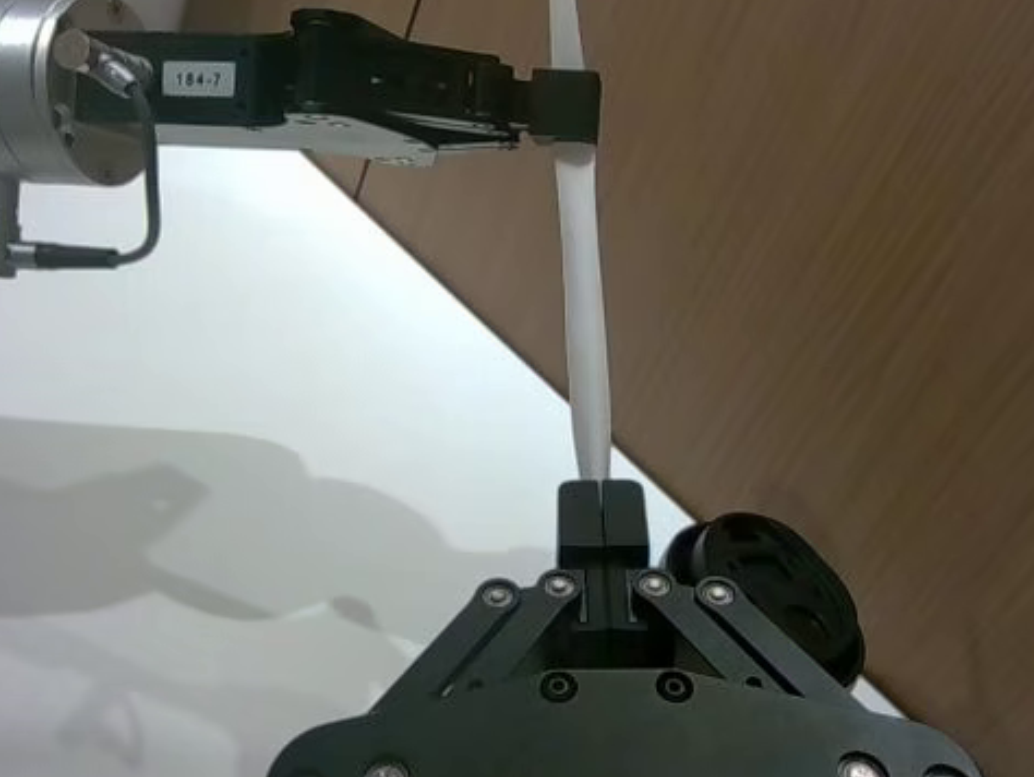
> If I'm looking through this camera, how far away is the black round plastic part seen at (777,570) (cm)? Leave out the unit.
35.8
